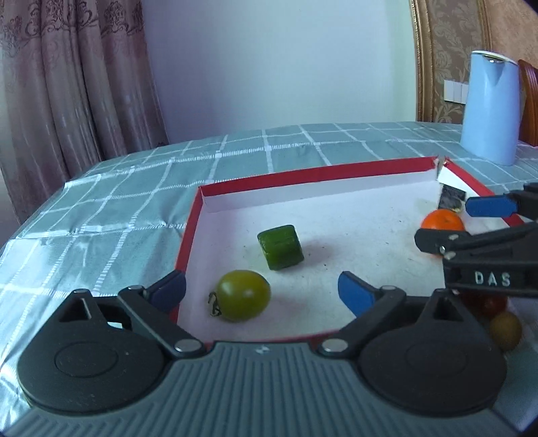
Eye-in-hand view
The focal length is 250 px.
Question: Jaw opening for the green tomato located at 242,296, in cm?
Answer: 3.5

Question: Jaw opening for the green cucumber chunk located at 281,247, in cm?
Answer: 2.8

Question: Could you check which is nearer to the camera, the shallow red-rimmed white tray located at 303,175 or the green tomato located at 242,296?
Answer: green tomato

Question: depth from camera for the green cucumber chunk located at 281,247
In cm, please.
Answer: 18.2

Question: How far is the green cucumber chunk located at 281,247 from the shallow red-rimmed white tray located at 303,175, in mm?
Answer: 118

